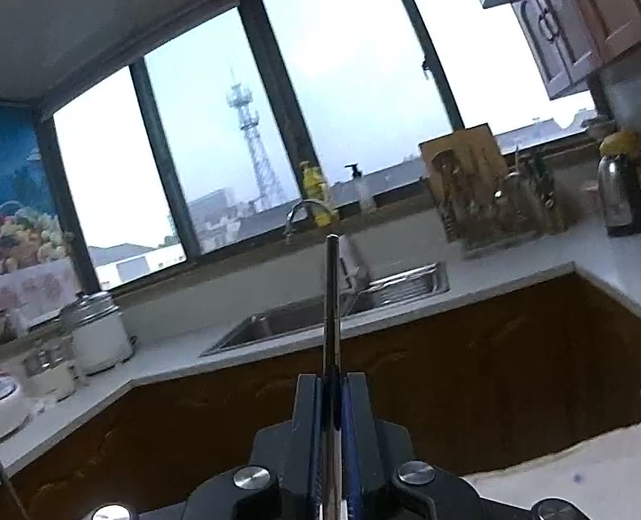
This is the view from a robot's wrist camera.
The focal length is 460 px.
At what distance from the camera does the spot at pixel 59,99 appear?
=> 2.22 m.
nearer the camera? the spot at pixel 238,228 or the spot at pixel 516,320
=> The spot at pixel 516,320.
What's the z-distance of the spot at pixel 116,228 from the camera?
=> 2.31 m.
